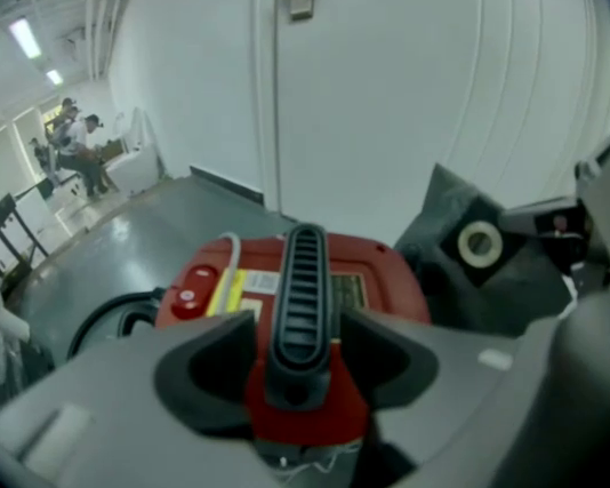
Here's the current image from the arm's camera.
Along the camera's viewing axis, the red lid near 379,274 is 15 cm out.
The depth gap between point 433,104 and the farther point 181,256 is 37 cm.
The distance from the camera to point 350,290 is 14 cm.
